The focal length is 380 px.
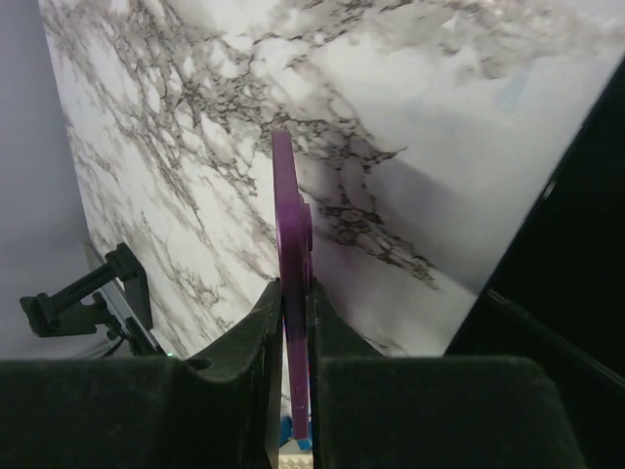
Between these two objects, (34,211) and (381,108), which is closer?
(381,108)

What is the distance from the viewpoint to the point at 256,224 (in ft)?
0.798

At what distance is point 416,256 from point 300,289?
0.061 meters

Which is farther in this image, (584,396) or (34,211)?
(34,211)

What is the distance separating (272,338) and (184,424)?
58mm

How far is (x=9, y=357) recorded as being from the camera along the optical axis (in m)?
0.724

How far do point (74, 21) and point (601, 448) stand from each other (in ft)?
1.626

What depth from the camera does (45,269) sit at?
67.9 cm

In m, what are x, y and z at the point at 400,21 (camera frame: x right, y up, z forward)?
(0.030, 0.075, 0.132)

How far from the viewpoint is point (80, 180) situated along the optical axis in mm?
571

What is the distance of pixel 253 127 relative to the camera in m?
0.214

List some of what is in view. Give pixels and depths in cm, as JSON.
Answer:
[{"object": "thin purple phone", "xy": [290, 244], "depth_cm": 11.2}]

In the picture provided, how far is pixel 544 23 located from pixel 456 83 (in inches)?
1.11

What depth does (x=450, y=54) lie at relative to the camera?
123mm

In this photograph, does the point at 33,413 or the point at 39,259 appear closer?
the point at 33,413

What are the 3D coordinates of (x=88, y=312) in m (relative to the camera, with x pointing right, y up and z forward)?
(-0.285, -0.095, 0.477)

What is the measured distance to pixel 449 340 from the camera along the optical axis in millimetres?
160

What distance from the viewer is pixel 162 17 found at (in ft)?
0.812
